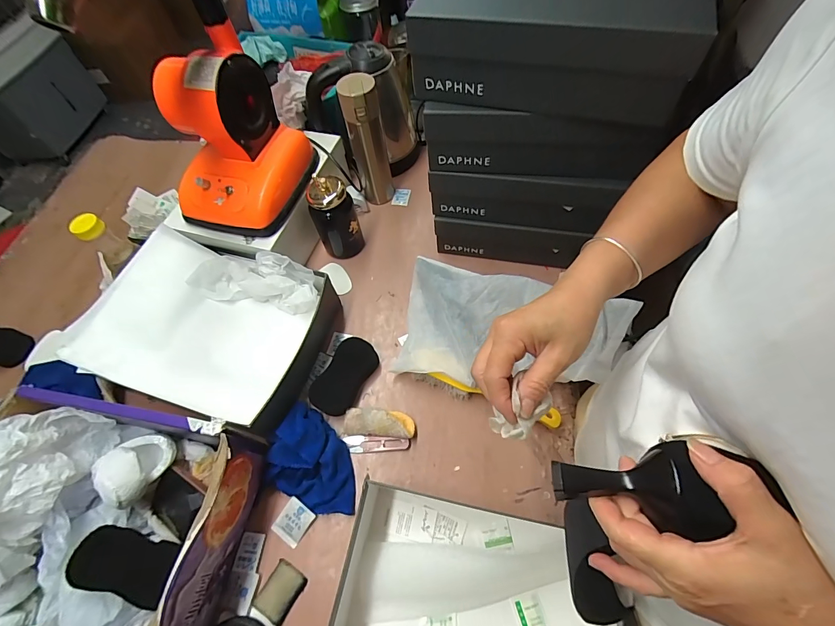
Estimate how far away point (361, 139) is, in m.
0.685
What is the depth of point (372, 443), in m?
0.561
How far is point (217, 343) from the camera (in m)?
0.546
